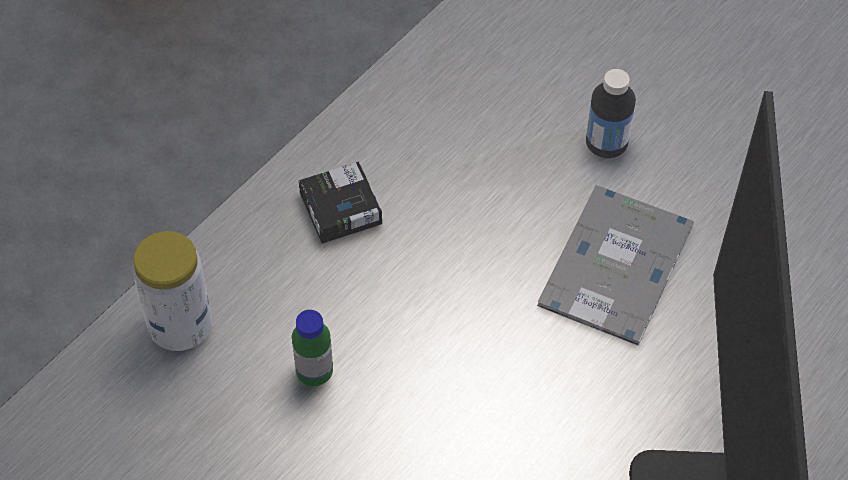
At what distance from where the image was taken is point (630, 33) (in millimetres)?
2182

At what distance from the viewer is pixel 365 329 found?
1928mm

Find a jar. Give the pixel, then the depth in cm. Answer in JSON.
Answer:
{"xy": [172, 290], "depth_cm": 180.3}

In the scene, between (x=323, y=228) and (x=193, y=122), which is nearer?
(x=323, y=228)

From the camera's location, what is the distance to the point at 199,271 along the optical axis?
1.820 m

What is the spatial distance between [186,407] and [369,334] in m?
0.227

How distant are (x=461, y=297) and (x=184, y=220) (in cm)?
107.4

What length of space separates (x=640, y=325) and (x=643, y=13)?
49.2cm

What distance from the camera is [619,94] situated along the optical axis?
6.504 feet

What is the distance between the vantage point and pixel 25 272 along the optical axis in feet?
9.358

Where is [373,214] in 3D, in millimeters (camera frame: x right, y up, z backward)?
(-61, 31, -1985)

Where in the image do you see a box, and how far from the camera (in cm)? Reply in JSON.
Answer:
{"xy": [340, 202], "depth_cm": 199.2}

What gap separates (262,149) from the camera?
9.850 ft

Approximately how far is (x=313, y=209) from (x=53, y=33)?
1.350 meters

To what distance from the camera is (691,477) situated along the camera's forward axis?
1813 mm

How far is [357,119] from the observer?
2100mm

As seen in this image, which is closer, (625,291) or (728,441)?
(728,441)

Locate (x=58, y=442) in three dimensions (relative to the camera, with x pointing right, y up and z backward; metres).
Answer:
(-0.408, -0.226, -1.844)

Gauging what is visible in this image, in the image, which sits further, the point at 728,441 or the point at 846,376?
the point at 846,376
